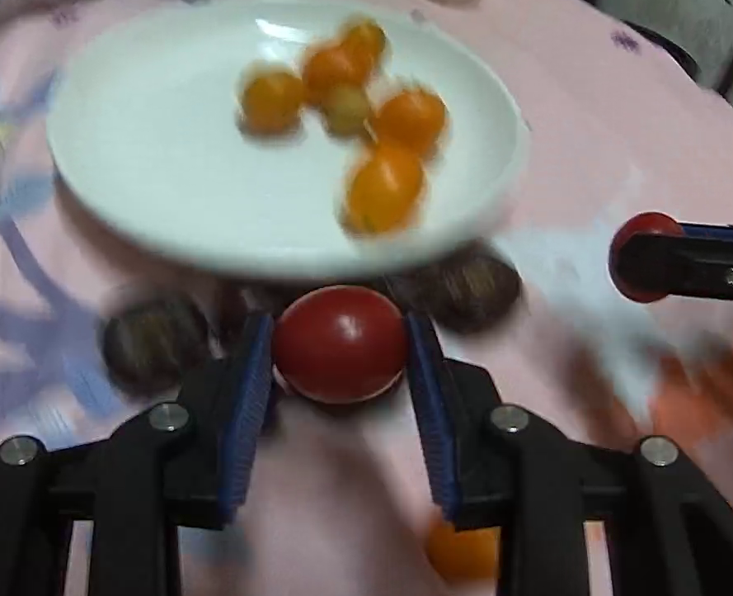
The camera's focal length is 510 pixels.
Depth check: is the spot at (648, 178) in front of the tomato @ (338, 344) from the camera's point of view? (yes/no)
No

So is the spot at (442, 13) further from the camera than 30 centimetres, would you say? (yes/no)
Yes

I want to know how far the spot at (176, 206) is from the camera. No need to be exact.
22 centimetres

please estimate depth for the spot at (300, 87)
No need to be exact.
24 centimetres

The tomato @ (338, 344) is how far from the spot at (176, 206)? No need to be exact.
14 centimetres

